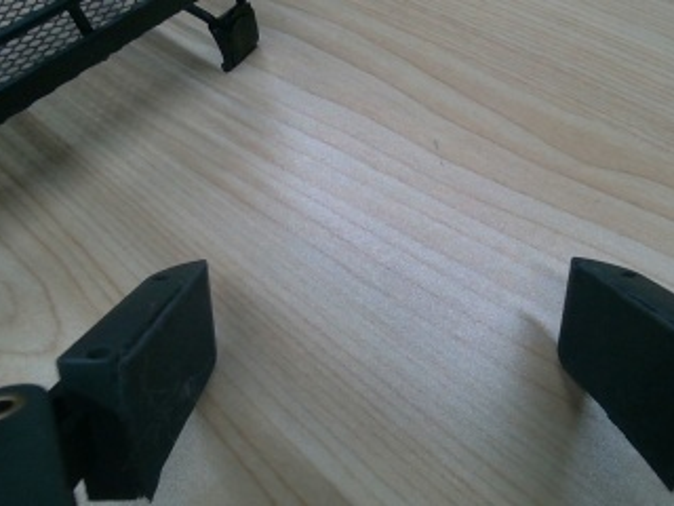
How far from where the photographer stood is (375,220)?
13.8 cm

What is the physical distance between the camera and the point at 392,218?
13.8 centimetres

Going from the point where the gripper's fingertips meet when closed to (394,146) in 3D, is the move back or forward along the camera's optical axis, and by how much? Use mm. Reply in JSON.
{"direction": "forward", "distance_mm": 38}

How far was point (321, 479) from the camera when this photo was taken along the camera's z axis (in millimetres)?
108

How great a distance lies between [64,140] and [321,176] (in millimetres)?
92

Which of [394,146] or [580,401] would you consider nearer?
[580,401]

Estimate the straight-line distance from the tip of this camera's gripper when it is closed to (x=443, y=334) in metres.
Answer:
0.025

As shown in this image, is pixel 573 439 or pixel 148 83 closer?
pixel 573 439

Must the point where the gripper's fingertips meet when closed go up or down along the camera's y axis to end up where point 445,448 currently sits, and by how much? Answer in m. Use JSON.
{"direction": "down", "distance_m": 0.041}

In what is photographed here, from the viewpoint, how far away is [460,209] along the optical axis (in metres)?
0.138

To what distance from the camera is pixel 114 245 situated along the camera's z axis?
141 millimetres

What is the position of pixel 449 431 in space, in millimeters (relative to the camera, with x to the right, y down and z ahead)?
(28, 44, 111)

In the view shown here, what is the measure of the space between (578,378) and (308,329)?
0.066m

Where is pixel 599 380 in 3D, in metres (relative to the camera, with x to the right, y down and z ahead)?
(0.047, 0.023, 0.081)

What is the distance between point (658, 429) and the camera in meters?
0.067

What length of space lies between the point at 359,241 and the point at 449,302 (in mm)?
31

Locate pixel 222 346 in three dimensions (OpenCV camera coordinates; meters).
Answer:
(-0.031, 0.025, 0.125)

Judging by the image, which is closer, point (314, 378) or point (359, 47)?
point (314, 378)

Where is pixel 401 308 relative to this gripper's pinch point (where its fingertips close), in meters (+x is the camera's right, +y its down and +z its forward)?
(0.006, 0.009, 0.013)

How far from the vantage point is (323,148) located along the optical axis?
0.496ft

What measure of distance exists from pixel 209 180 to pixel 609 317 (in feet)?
0.390

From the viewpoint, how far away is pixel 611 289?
7.5 cm

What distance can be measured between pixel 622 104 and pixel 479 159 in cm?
5.3

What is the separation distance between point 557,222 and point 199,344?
10.6 centimetres

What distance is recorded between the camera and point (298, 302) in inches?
5.05
